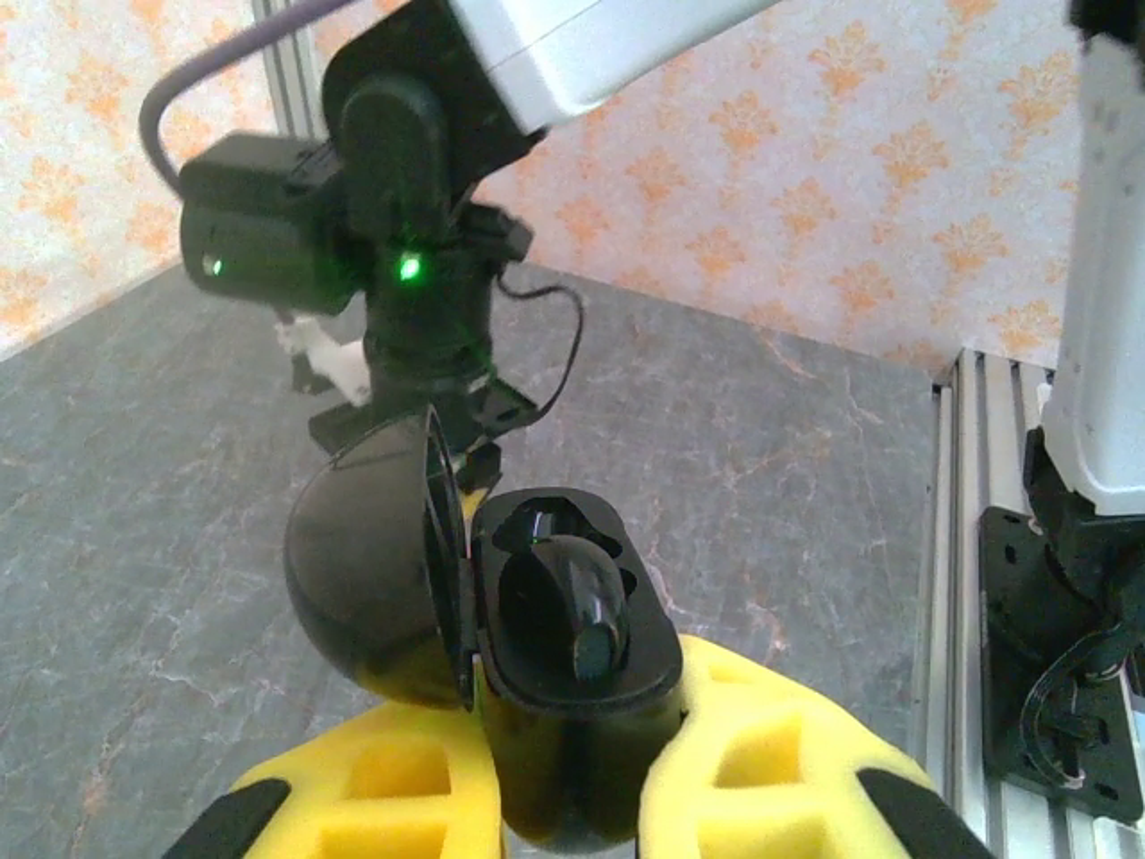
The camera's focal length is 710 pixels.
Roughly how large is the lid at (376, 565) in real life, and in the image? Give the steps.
True span ≈ 2.7 cm
Edges: (361, 440), (393, 699)
Span in pixels = √((393 − 361)² + (699 − 440)²) = 261 px
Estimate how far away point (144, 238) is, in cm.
66.5
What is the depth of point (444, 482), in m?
0.09
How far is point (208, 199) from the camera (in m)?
0.28
